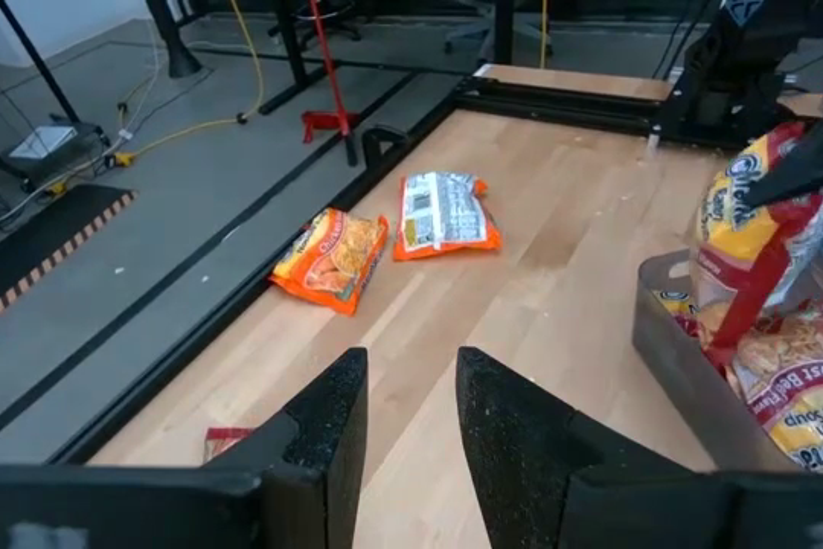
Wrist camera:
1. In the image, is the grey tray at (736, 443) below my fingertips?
yes
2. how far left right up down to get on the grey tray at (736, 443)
right: 243mm, then down: 162mm
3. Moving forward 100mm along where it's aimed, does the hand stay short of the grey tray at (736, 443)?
yes
